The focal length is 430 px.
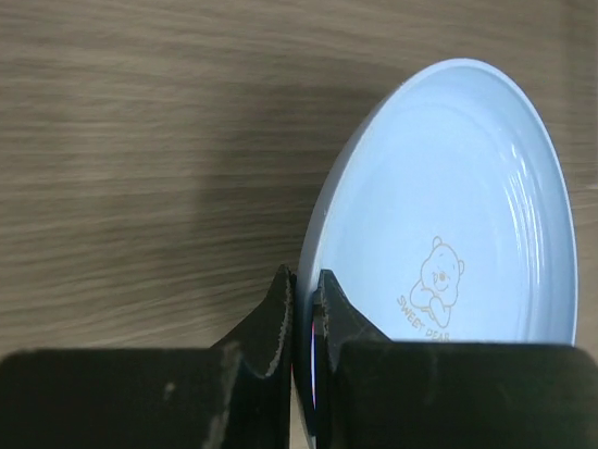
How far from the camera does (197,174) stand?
7.71 inches

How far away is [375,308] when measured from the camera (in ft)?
0.569

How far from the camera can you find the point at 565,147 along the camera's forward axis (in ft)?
1.099

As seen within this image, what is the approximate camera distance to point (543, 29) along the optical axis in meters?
0.316

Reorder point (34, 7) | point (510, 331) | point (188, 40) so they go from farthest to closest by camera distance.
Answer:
point (510, 331)
point (188, 40)
point (34, 7)

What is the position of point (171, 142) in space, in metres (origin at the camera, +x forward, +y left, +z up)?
(0.190, 0.056, 0.036)

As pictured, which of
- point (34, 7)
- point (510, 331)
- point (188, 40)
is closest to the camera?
point (34, 7)

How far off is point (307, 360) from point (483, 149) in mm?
146

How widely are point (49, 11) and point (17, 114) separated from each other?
0.042m

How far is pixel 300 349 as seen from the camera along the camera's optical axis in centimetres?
11.5

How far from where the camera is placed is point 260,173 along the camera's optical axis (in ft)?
0.690

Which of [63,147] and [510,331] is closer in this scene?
[63,147]

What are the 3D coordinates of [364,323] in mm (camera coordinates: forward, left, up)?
(94, -15, -22)

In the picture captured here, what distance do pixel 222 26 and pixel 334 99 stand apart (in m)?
0.067

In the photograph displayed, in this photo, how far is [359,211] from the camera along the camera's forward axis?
16.6cm

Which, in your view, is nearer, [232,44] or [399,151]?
[399,151]

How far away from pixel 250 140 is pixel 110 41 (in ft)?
0.233

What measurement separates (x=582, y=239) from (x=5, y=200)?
399mm

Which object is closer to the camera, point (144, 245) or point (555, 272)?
point (144, 245)

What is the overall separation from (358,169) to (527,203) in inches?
4.71

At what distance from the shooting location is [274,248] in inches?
8.46

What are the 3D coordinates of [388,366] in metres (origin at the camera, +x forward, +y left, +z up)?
(0.034, -0.007, -0.011)

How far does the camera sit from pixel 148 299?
0.615ft
